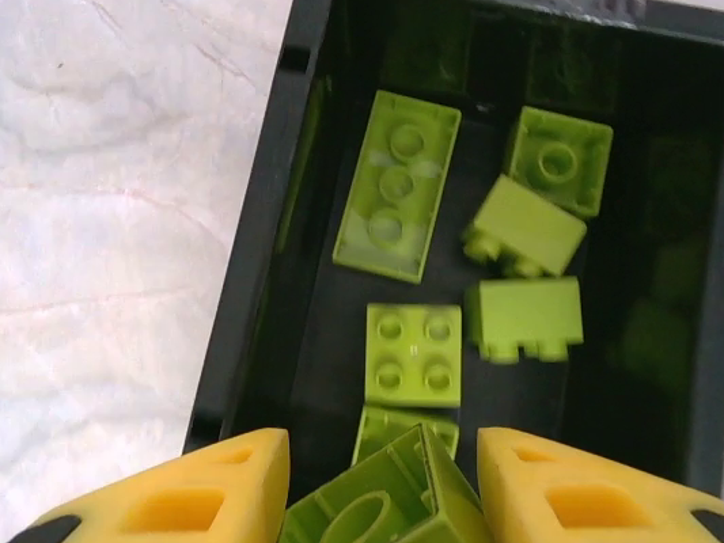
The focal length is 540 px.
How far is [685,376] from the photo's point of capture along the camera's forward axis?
0.124 m

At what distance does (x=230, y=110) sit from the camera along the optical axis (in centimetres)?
20.9

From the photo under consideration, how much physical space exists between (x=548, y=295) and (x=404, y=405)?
0.060 m

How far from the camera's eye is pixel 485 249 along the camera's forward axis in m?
0.171

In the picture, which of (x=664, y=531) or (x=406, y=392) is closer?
(x=664, y=531)

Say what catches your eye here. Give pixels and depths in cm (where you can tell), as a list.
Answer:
- black bin [262, 198]: 12.5 cm
- lime green brick [387, 536]

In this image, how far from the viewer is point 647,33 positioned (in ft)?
0.419

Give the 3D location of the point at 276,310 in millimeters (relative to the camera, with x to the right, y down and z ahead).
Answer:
(-22, 10, 142)

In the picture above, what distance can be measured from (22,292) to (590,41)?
0.212m

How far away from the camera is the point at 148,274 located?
20.4 cm

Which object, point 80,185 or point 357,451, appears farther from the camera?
point 80,185

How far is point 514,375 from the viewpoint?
194 millimetres

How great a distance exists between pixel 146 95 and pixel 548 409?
0.640 feet

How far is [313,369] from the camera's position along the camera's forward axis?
0.642 ft

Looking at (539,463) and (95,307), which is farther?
(95,307)

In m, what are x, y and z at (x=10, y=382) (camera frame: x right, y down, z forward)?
(-0.131, 0.041, 0.202)

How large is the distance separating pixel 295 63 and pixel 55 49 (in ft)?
0.467

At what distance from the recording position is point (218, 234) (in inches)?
8.06
